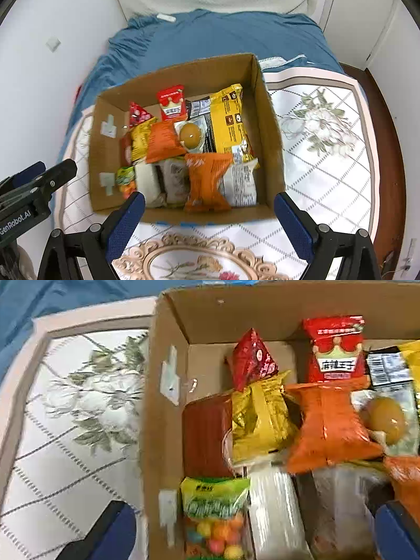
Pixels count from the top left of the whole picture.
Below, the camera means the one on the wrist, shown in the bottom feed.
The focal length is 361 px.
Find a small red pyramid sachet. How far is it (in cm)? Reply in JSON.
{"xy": [252, 360], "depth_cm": 32.2}
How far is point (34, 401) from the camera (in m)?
0.349
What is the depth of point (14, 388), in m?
0.356
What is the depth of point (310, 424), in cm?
29.7
